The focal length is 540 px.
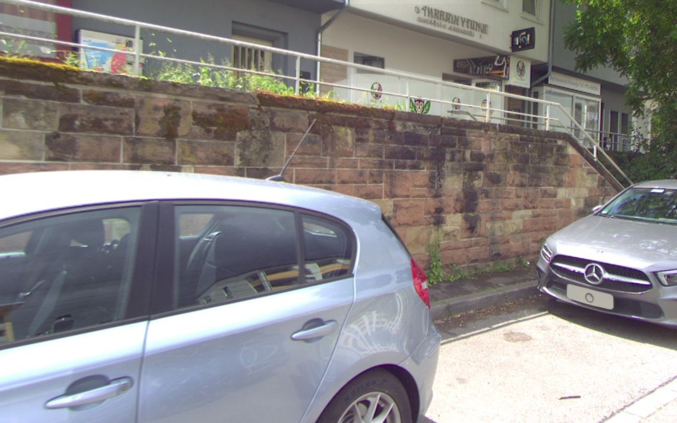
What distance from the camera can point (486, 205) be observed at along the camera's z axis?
272 inches

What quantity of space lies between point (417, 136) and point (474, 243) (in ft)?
5.48

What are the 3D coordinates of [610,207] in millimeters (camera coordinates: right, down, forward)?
(3301, -48, 6443)

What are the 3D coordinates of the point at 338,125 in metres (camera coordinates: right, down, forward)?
(0.00, -0.83, 5.29)

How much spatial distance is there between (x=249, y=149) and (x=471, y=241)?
3325 millimetres

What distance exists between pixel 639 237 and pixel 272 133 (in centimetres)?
371

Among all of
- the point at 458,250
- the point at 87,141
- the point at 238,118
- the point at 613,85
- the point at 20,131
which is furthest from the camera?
the point at 613,85

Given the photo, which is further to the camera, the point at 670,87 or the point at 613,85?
the point at 613,85

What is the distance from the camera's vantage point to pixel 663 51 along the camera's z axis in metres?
12.3

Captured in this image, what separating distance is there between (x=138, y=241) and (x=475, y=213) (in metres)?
4.64

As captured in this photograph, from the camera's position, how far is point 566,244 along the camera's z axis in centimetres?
540

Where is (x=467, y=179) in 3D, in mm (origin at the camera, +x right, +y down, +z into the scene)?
(1604, -392, 6625)

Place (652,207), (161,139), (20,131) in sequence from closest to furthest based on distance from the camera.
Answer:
(20,131), (161,139), (652,207)

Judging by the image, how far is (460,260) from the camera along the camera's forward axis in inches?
263

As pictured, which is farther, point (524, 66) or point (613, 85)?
point (613, 85)

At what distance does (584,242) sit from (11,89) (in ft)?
16.6

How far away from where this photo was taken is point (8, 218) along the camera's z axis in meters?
1.66

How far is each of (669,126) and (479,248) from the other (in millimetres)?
9138

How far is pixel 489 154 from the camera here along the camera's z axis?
22.5 ft

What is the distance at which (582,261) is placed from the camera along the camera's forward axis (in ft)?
18.1

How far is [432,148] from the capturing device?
6171mm

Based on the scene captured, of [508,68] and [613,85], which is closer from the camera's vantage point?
[508,68]

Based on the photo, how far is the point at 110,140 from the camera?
3999mm
